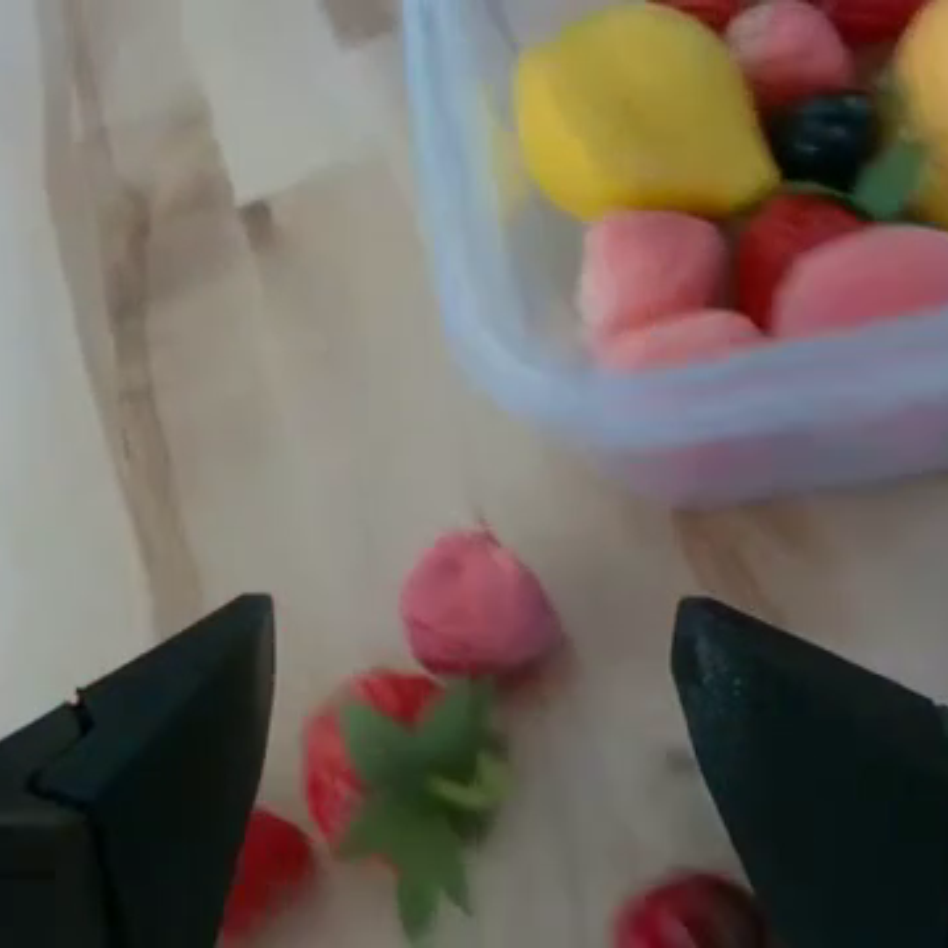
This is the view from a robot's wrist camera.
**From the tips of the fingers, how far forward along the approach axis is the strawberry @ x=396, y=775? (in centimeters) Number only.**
1.4

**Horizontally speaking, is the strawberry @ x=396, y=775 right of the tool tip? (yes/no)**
No

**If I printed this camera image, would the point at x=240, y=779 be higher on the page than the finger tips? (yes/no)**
No

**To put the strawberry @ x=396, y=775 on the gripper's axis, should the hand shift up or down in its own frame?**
down

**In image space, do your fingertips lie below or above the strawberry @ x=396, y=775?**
Above

